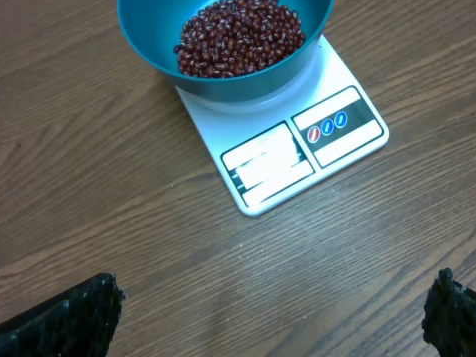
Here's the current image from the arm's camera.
Input: From the camera, how far is the bright blue bowl at <153, 16>?
Output: 11.0 in
Input: how far do the fingers have to go forward to get to the scale at <284, 137>
Output: 8.2 in
Input: How far laterally do the gripper fingers have to travel to be aligned with the scale at <284, 137>?
Output: right 0.2 in
Input: Move the end effector until it points at the bright blue bowl at <153, 16> — how far in each direction, sideways and vertical?
Output: left 4.3 in and up 2.9 in
